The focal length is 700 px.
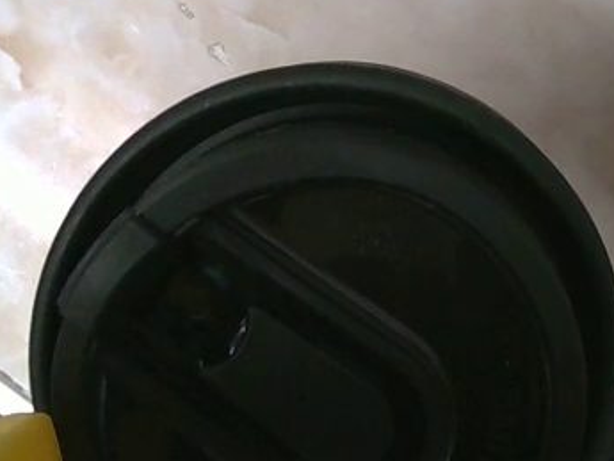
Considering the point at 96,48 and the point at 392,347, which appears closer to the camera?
the point at 392,347

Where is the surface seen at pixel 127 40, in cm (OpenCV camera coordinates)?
(-5.3, -5.7, 20.9)

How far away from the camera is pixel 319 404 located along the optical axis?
10.1 cm

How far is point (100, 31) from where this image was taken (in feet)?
0.69

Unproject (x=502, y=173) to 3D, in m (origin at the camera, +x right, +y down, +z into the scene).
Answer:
(0.028, -0.008, 0.100)

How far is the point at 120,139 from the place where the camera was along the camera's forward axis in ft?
0.70

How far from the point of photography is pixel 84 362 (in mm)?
98

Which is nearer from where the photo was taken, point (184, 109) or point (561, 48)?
point (184, 109)

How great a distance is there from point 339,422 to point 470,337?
0.02 meters

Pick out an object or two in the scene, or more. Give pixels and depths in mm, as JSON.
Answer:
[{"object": "coffee", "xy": [317, 355], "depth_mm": 99}]

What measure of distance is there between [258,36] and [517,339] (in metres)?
0.14

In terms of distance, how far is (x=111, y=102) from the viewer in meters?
0.21

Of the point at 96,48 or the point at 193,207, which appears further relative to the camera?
the point at 96,48

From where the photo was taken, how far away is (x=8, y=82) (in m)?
0.21

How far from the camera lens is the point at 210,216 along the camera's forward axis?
0.09m

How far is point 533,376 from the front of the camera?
3.89 inches
